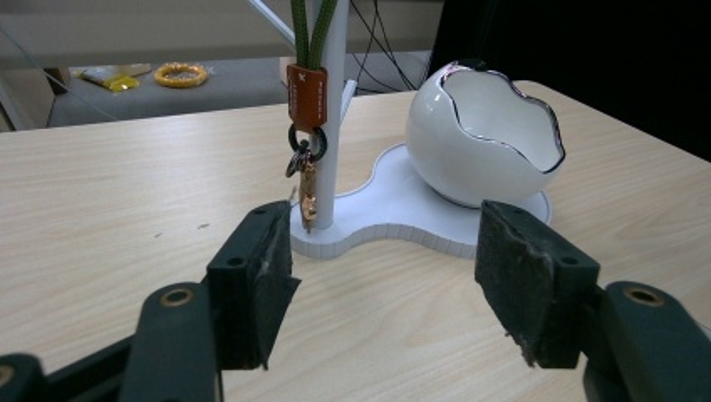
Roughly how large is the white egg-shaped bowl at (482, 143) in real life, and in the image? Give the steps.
Real size ≈ 12.5 cm
Edges: (414, 95), (546, 185)
Size in pixels = √((546 − 414)² + (185 − 95)²) = 160 px
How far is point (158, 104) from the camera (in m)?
1.81
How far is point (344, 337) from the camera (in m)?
0.22
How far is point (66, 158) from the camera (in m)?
0.34
